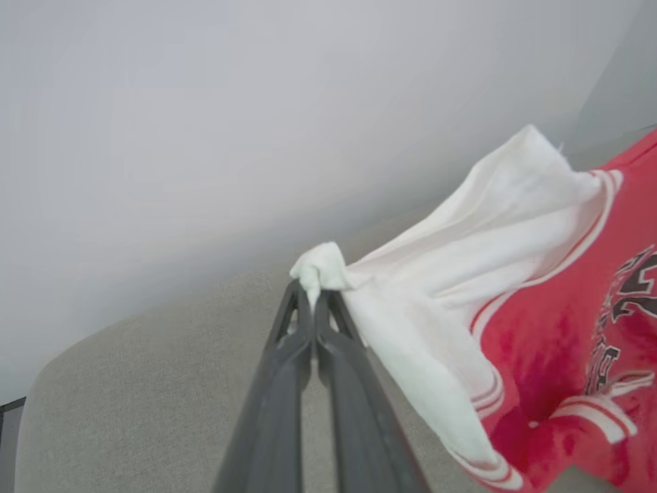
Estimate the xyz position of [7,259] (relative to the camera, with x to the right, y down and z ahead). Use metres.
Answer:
(-0.438, 0.018, 0.432)

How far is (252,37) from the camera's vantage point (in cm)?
31.5

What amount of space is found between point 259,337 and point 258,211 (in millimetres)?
202

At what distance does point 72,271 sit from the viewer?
0.486 metres

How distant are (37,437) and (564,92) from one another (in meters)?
0.844

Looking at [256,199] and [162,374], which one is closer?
[162,374]

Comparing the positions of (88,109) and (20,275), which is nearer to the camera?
(88,109)

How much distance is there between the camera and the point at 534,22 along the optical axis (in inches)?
15.75

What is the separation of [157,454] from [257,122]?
0.370 metres

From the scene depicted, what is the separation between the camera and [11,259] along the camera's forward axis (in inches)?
17.09

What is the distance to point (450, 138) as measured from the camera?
1.699ft

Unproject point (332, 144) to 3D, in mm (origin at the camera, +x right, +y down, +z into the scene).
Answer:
(6, -139, 457)

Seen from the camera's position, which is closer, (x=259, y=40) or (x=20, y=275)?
(x=259, y=40)

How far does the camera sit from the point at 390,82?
16.03 inches

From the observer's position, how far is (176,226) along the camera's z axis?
0.483 m

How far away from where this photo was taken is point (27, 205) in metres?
0.384

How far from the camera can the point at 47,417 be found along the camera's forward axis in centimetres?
36.9

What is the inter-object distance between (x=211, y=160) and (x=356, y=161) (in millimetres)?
205

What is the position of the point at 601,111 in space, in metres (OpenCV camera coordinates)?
(0.473, -0.233, 0.579)

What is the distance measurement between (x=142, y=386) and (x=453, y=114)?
1.741 feet

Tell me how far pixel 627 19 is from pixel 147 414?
77.7 cm
